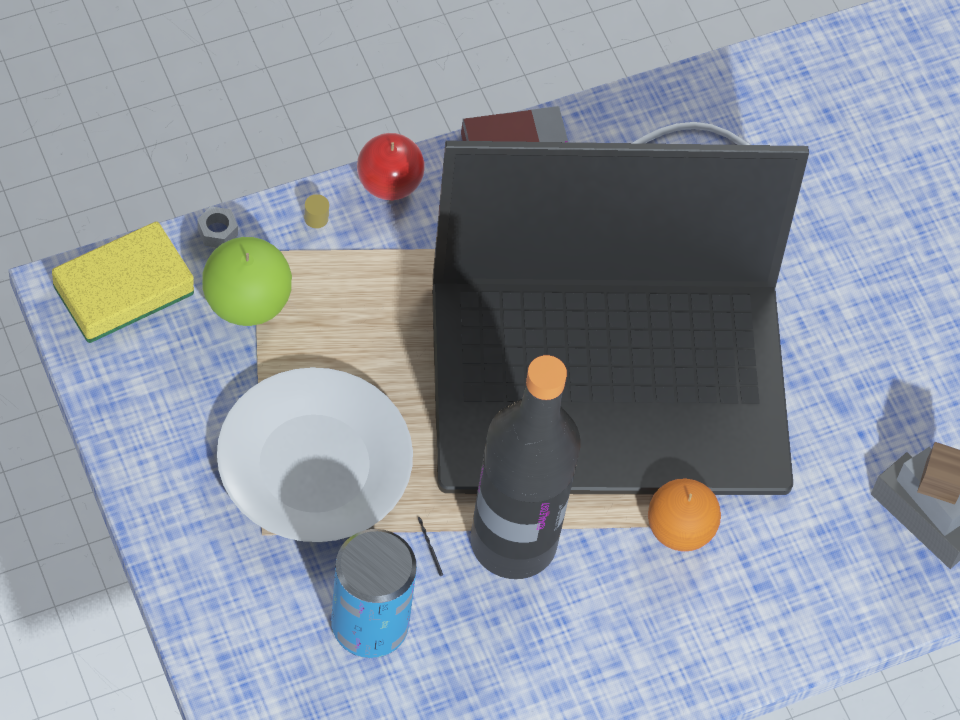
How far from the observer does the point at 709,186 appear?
8.379ft

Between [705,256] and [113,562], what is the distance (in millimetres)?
891

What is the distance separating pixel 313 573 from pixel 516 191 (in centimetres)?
37.3

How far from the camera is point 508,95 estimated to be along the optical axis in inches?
139.71

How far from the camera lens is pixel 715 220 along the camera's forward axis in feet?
8.51

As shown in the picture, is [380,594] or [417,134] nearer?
[380,594]

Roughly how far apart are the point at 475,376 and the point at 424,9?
109.0cm

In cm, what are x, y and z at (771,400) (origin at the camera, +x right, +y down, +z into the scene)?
(25.9, 3.6, 261.8)

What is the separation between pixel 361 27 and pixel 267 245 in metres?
1.03

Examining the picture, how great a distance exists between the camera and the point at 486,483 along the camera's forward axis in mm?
2417

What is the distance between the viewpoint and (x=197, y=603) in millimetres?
2497

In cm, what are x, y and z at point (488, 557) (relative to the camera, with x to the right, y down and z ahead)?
(0.7, 16.8, 251.0)

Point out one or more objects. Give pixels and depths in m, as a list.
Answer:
- laptop (618, 306): 2.652 m
- sponge (123, 281): 2.610 m

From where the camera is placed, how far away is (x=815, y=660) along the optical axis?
2515mm

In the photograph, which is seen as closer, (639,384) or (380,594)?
(380,594)

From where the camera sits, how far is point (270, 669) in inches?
97.38

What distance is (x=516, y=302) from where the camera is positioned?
2646 millimetres
